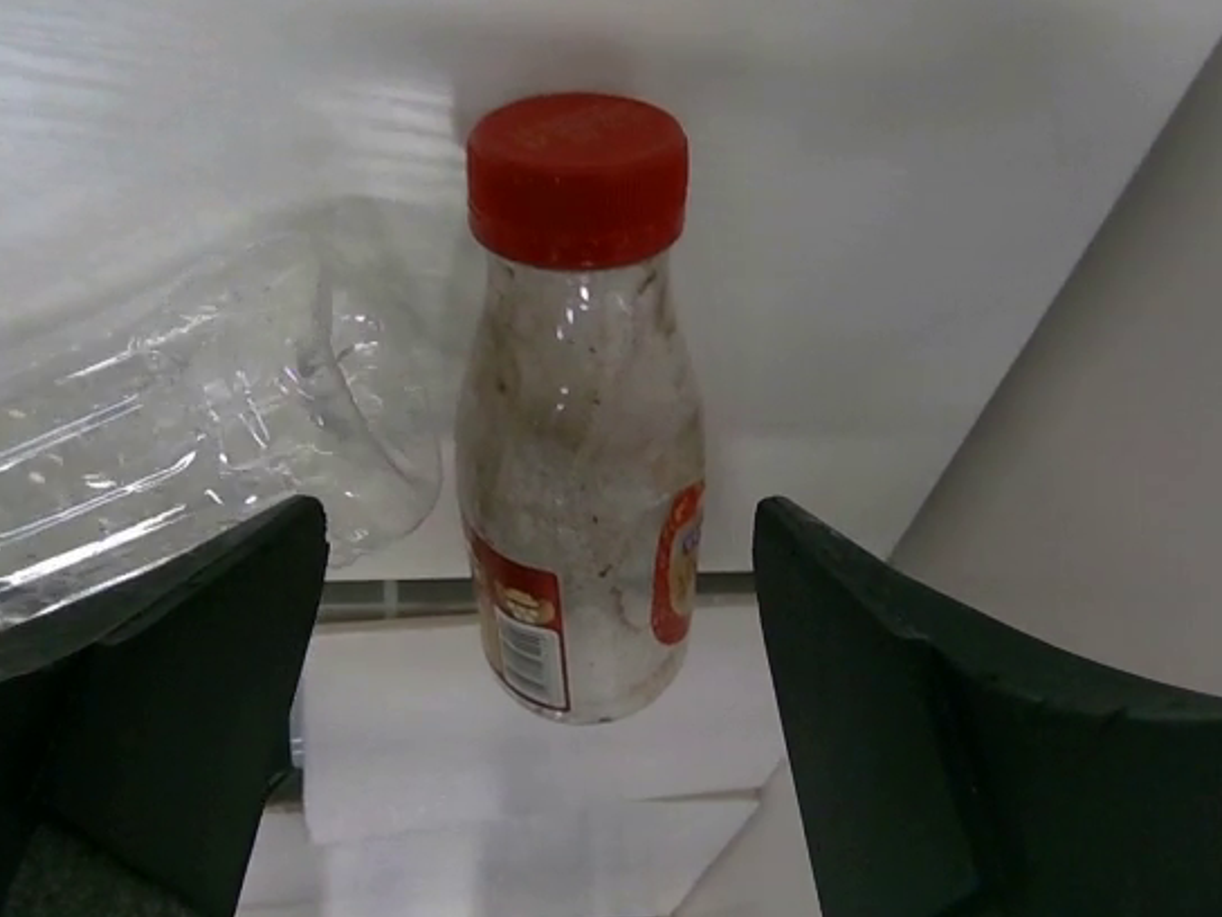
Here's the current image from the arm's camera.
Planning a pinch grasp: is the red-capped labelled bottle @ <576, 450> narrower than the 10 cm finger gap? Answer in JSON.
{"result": true}
